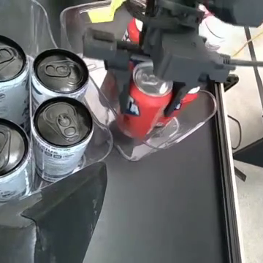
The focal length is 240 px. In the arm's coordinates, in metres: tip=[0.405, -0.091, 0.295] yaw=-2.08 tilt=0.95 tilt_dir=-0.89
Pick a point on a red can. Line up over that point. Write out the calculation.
Red can: at (140, 107)
Spot straight below the gripper: (79, 232)
Error right in the picture: about 0.032 m
Error up in the picture: about 0.144 m
Picture right, in the arm's axes = (cos(yaw), sin(yaw)) = (cos(-2.08), sin(-2.08)) = (-0.487, -0.873)
Picture up, in the arm's axes = (-sin(yaw), cos(yaw)) = (0.873, -0.487)
Move = error right * picture right + error up * picture up = 0.032 * (-0.487, -0.873) + 0.144 * (0.873, -0.487) = (0.110, -0.098) m
New position = tip + move = (0.405, -0.091) + (0.110, -0.098) = (0.515, -0.189) m
Distance to move = sqrt(0.110^2 + (-0.098)^2) = 0.147 m
Already lined up (within 0.02 m)? 0.147 >= 0.02, so no
